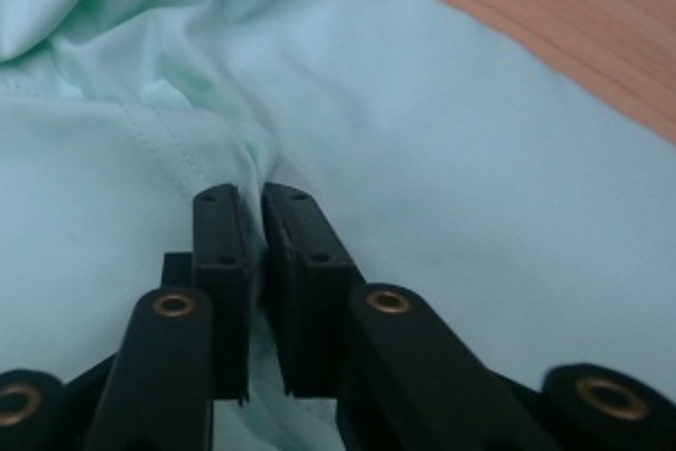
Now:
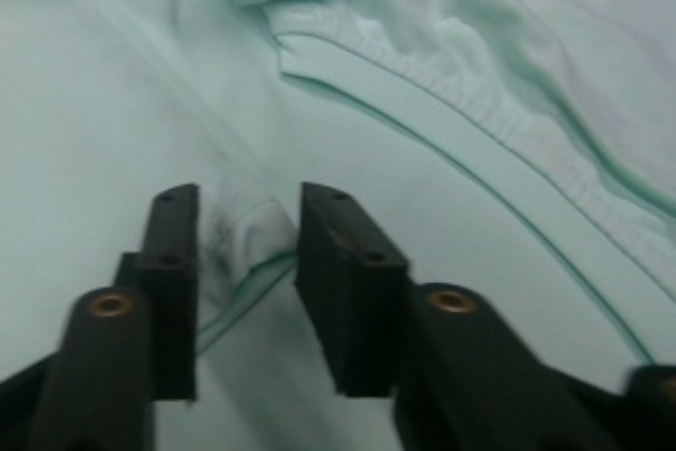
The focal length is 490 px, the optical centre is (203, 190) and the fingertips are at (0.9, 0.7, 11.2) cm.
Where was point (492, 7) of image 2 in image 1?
[191, 72]
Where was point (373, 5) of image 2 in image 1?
[74, 70]
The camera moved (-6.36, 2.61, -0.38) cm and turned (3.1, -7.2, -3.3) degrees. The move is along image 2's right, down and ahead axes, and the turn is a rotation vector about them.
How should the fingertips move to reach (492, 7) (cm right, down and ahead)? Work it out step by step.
Match in image 1: (191, 72)
Lens distortion: small
Corrected for the turn = (191, 72) rotated by (-3.1, 7.2, 3.3) degrees = (259, 100)
Parallax in x = 259 - 492 = -233 px
Pixels from centre = 259 - 203 = 56 px
Depth = (focal length * move right - pixels from centre * move ahead) / parallax = (490 * (-6.36) - 56 * (-0.38)) / (-233) = (-3116.4 - (-21.28)) / (-233) = -3095.12 / (-233) = 13.3 cm
Right of the camera = (x - centre x) * depth / focal length = (492 - 203) * 13.3 / 490 = 7.8 cm
Down from the camera = (y - centre y) * depth / focal length = (7 - 190) * 13.3 / 490 = -5.0 cm
From the fingertips = (right, down, depth) - fingertips = (7.8, -5.0, 13.3) - (0.9, 0.7, 11.2) = (6.9, -5.7, 2.1) cm
Between the fingers? no
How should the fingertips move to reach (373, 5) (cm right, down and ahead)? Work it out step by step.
Match in image 1: (74, 70)
Lens distortion: small
Corrected for the turn = (74, 70) rotated by (-3.1, 7.2, 3.3) degrees = (145, 95)
Parallax in x = 145 - 373 = -228 px
Pixels from centre = 145 - 203 = -58 px
Depth = (focal length * move right - pixels from centre * move ahead) / parallax = (490 * (-6.36) - (-58) * (-0.38)) / (-228) = (-3116.4 - 22.04) / (-228) = -3138.44 / (-228) = 13.8 cm
Right of the camera = (x - centre x) * depth / focal length = (373 - 203) * 13.8 / 490 = 4.8 cm
Down from the camera = (y - centre y) * depth / focal length = (5 - 190) * 13.8 / 490 = -5.2 cm
From the fingertips = (right, down, depth) - fingertips = (4.8, -5.2, 13.8) - (0.9, 0.7, 11.2) = (3.9, -5.9, 2.6) cm
Between the fingers? no
